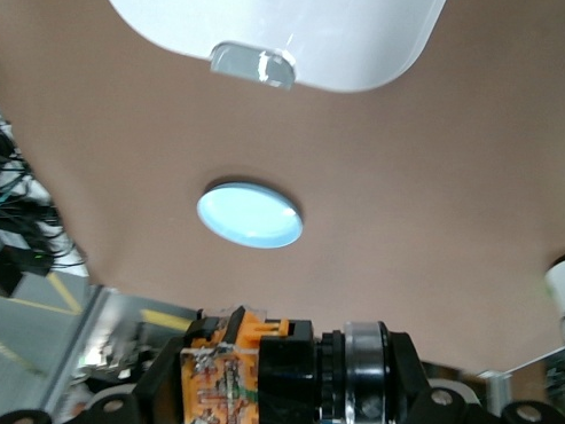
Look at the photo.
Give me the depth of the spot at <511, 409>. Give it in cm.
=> Approximately 10.2 cm.
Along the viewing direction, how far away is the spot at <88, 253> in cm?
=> 112.5 cm or so.
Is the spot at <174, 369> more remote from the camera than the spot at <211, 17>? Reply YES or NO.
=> NO.
